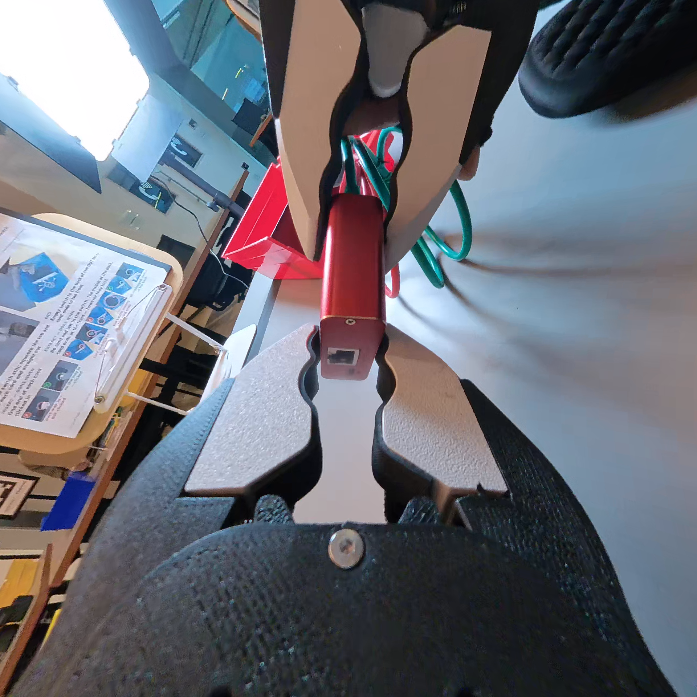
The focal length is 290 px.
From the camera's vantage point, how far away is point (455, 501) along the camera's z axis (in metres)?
0.062

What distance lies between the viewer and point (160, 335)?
188.5cm

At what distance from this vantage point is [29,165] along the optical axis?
3623 mm

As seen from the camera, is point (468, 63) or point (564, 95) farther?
point (564, 95)

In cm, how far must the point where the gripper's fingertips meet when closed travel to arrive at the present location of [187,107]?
674.6

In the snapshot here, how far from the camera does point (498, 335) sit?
19.1 centimetres

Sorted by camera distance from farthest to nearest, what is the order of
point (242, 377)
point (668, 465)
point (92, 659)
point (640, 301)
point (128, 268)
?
point (128, 268), point (640, 301), point (668, 465), point (242, 377), point (92, 659)

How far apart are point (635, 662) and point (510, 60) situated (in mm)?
163

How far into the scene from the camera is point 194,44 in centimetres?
437.7

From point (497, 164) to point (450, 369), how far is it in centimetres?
25.3

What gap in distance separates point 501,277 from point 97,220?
550.4 cm

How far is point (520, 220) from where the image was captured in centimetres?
21.6

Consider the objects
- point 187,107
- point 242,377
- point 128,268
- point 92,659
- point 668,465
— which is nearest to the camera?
point 92,659

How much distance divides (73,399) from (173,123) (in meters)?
0.625

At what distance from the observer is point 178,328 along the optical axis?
160.0cm

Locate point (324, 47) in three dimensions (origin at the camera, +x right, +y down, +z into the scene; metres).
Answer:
(-0.009, -0.109, 0.106)

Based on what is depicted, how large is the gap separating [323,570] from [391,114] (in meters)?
0.194

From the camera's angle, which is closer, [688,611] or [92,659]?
[92,659]

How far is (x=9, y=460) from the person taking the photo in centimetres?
203.5

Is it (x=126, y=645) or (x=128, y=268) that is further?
(x=128, y=268)

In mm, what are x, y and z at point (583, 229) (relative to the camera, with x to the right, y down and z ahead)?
(144, -73, 179)

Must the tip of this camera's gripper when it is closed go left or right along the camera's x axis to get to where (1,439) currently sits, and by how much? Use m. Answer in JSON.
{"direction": "left", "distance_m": 0.430}

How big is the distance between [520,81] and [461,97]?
0.221 metres

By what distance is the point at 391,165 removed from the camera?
401 millimetres

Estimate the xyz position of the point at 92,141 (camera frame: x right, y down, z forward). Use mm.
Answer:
(-503, -407, 575)

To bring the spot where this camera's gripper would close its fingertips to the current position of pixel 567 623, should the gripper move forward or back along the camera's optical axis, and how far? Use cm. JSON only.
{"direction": "back", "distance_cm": 10.2}

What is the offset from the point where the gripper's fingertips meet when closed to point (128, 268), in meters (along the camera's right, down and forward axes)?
(-0.360, -0.123, 0.335)
